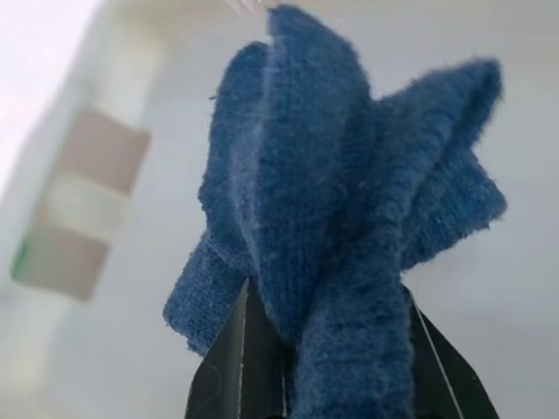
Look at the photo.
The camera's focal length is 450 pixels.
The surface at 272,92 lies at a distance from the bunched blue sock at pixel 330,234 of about 0.023 metres.
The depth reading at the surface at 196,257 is 0.111 metres.
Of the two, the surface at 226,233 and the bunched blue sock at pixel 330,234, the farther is the surface at 226,233.
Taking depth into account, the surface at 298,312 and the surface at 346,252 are 0.011 metres apart.
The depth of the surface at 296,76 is 0.068 metres.
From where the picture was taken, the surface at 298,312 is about 0.065 metres away.
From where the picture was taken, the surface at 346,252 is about 0.065 metres away.
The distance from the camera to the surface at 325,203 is 0.066 metres.
